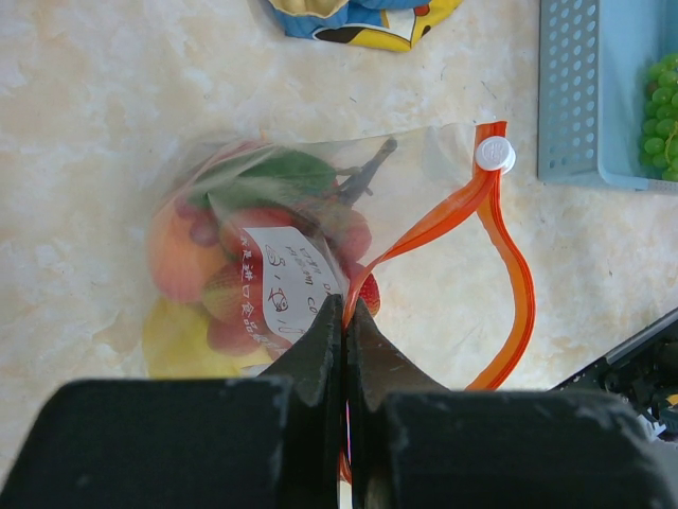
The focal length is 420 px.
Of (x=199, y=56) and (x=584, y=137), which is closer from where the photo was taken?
(x=199, y=56)

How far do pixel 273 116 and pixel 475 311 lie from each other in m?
0.272

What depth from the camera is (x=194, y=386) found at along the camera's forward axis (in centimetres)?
3.5

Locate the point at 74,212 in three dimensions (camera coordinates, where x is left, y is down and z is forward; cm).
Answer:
(20.4, -3.2, 30.9)

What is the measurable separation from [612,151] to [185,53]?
470 millimetres

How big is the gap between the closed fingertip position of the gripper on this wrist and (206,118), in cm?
25.7

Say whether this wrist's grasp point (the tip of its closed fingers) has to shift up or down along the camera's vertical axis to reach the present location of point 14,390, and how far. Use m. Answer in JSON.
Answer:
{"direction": "down", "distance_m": 0.080}

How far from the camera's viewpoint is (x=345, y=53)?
376mm

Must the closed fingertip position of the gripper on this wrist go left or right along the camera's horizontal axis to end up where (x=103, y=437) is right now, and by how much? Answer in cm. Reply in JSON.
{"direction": "left", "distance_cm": 2.0}

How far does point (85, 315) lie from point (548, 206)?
0.456 meters

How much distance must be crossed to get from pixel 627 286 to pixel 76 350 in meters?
0.575

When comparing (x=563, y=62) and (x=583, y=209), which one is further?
(x=583, y=209)

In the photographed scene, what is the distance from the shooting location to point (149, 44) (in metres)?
0.324

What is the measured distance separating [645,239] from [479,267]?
0.246 m

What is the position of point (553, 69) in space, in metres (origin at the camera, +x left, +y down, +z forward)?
(-0.216, -0.192, 0.424)

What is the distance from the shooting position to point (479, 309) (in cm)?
42.6

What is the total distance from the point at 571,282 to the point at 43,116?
0.523 metres

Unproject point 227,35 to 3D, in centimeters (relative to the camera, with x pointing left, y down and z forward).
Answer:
(9.8, -18.3, 34.3)

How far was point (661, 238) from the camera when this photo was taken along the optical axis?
1.678ft

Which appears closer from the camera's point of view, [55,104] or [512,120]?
[55,104]

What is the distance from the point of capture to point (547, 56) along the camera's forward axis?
1.419ft

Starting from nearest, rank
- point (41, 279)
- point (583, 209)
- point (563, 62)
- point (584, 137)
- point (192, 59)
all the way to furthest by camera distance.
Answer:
point (41, 279), point (192, 59), point (584, 137), point (563, 62), point (583, 209)

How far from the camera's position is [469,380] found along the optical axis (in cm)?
42.3

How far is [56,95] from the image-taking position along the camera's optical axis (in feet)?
0.998

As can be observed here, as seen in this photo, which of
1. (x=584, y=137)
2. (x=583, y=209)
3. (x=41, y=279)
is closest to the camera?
(x=41, y=279)

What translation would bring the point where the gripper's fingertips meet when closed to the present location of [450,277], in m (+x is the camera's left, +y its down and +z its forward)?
(-0.105, 0.003, 0.265)

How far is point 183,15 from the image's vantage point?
33.2cm
